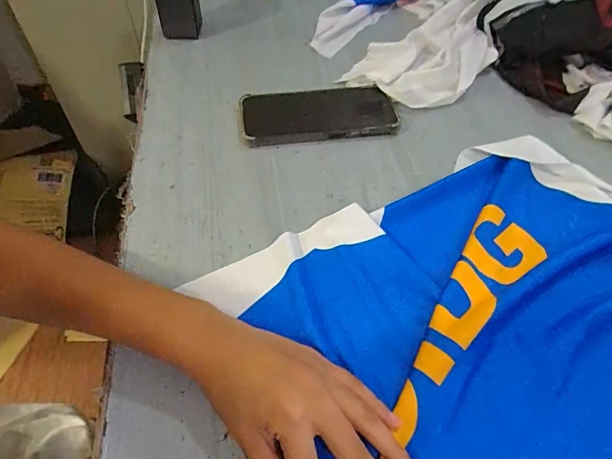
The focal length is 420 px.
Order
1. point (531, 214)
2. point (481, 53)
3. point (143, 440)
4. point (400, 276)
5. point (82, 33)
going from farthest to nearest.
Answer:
1. point (82, 33)
2. point (481, 53)
3. point (531, 214)
4. point (400, 276)
5. point (143, 440)

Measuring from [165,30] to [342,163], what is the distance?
1.189ft

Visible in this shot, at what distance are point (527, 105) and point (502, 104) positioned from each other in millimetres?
33

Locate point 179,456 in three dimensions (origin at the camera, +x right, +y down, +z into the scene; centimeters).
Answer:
(-8.0, 14.2, 26.4)

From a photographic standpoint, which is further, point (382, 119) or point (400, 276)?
point (382, 119)

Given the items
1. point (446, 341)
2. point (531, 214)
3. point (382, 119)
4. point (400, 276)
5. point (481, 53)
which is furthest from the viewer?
point (481, 53)

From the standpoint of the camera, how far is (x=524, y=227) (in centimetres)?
37.5

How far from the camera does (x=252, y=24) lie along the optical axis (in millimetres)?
615

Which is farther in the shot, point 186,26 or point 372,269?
point 186,26

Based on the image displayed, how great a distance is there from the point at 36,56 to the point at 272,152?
3.880ft

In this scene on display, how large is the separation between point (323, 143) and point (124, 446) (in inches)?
12.51

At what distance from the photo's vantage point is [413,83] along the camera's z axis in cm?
48.9

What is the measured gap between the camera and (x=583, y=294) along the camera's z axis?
330mm

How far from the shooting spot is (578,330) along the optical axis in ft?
1.03

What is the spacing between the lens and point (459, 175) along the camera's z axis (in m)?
0.41

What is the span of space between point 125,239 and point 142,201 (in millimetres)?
46

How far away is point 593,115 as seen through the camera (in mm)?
467

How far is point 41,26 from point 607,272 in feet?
4.06

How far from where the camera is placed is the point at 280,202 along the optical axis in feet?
1.29

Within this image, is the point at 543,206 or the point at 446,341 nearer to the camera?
the point at 446,341

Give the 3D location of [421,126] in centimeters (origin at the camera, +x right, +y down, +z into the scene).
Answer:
(12.6, -11.2, 46.0)

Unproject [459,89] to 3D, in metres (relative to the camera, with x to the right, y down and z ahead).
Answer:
(0.181, -0.166, 0.498)

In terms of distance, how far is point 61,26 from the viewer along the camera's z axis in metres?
0.99
